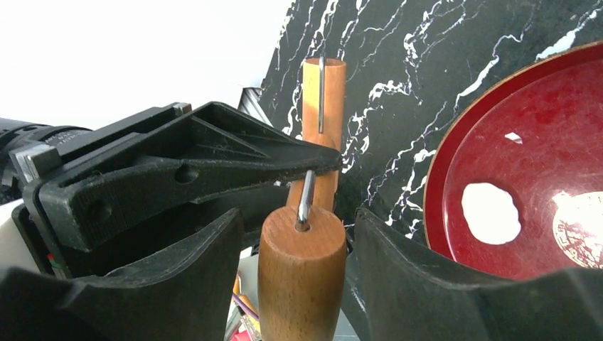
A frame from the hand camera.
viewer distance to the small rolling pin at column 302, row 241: 0.092 metres
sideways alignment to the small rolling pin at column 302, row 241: 0.007 metres right
